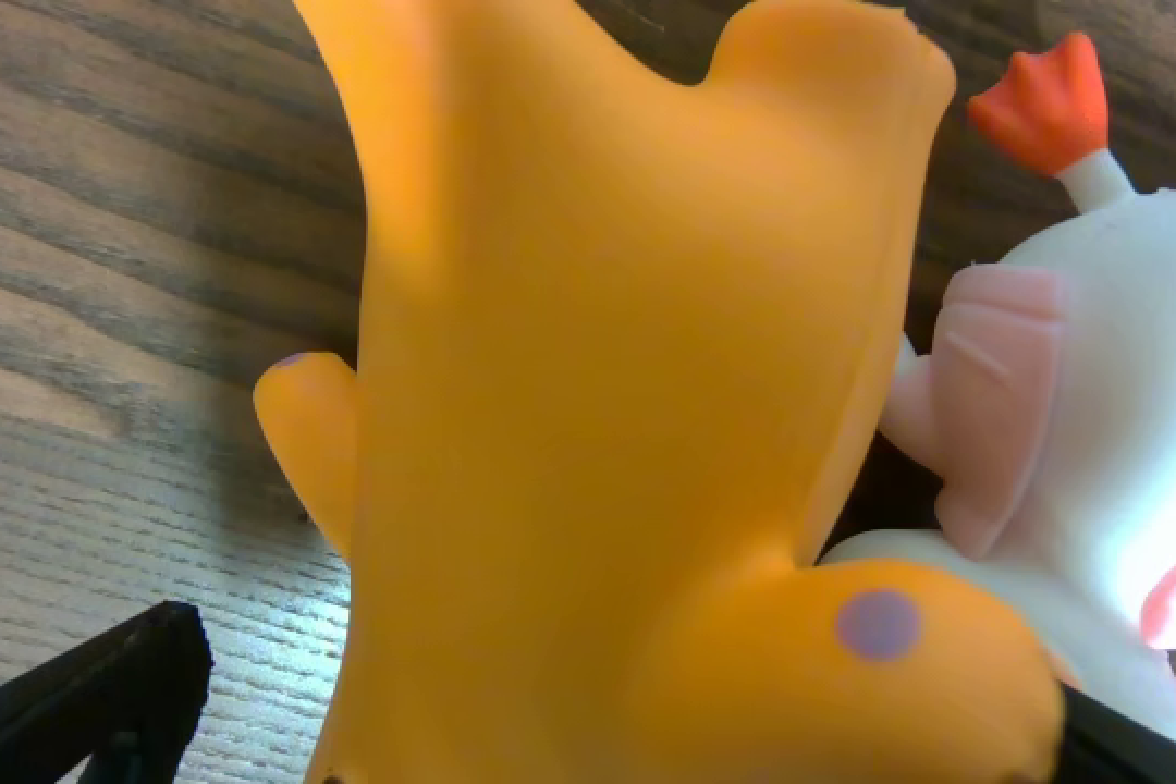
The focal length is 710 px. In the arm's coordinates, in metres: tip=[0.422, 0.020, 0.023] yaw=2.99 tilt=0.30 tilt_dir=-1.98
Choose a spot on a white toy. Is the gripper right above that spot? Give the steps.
White toy: pixel (1055, 406)
Where the gripper would land: (510, 545)
Gap right in the image ≈ 0.069 m
Gap up in the image ≈ 0.034 m
Image right, in the arm's axes = (cos(yaw), sin(yaw)) = (cos(2.99), sin(2.99)) = (-0.989, 0.151)
Image up, in the arm's axes = (-sin(yaw), cos(yaw)) = (-0.151, -0.989)
Move = gap right × image right + gap up × image up = 0.069 × (-0.989, 0.151) + 0.034 × (-0.151, -0.989) = (-0.073, -0.023) m
Target = tip + move = (0.422, 0.020) + (-0.073, -0.023) = (0.349, -0.003) m
Length of the move = √((-0.073)² + (-0.023)²) = 0.077 m
Lined up (within 0.02 m)? 0.077 ≥ 0.02, so no
